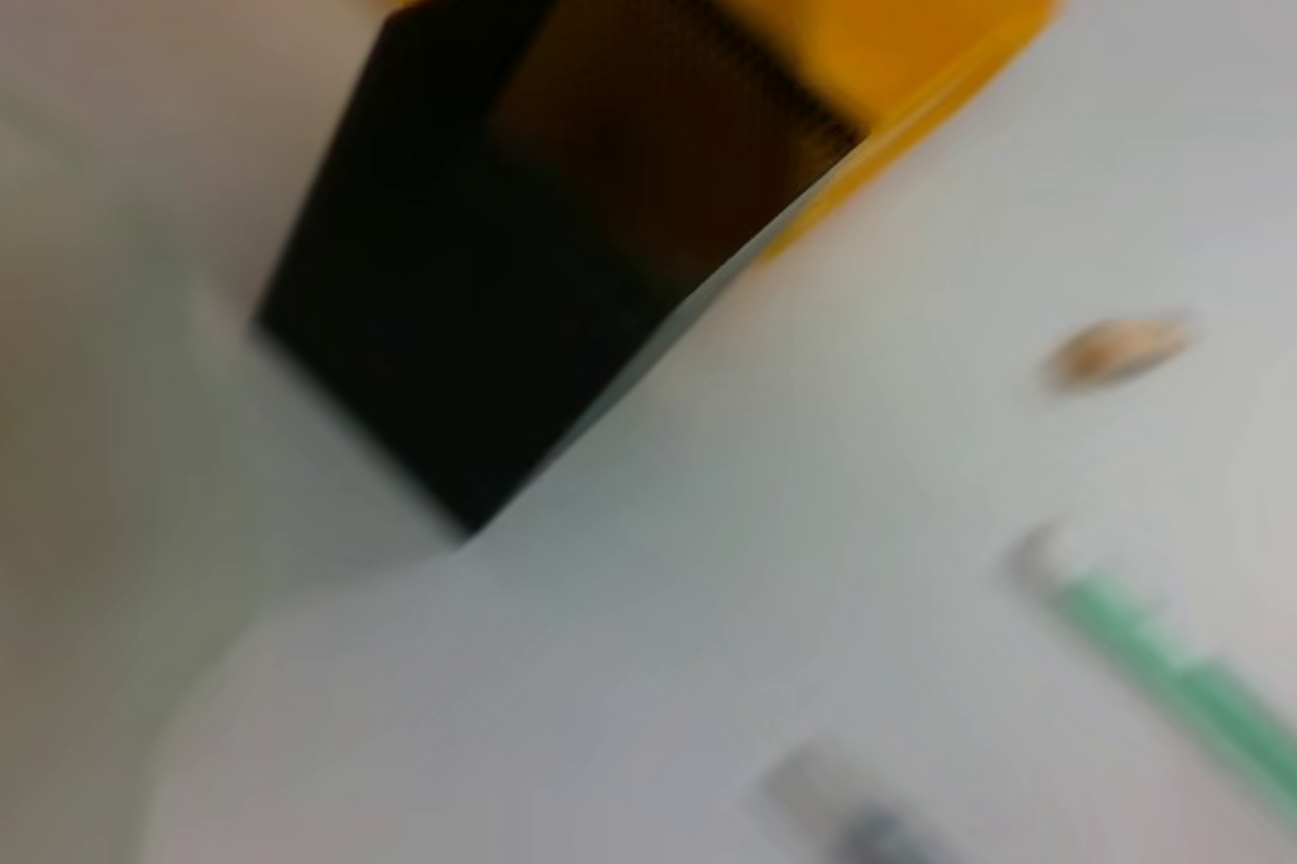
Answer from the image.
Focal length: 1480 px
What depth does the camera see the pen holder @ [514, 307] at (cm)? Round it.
Its depth is about 28 cm.
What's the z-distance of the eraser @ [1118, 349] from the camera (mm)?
417 mm.
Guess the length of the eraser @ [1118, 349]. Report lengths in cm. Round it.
Roughly 4 cm at its longest.
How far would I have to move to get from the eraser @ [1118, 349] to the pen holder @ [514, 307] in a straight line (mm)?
Best guess: 215 mm.
